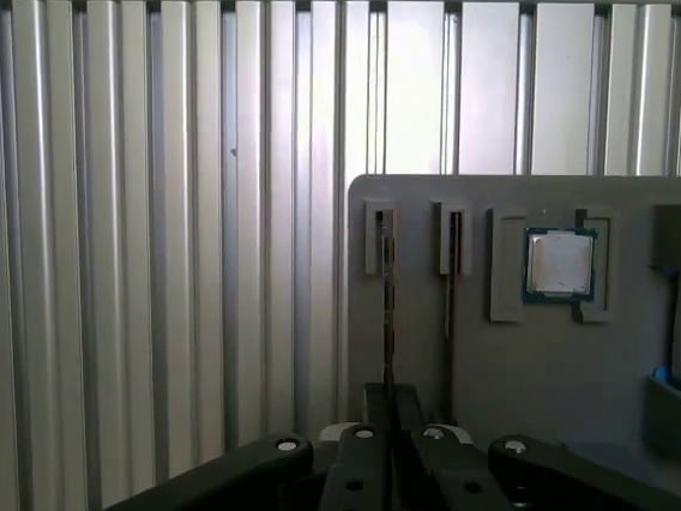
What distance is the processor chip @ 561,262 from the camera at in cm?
approx. 23.2 cm
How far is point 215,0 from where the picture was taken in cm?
approx. 25.0 cm
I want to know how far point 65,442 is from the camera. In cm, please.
approx. 27.1 cm
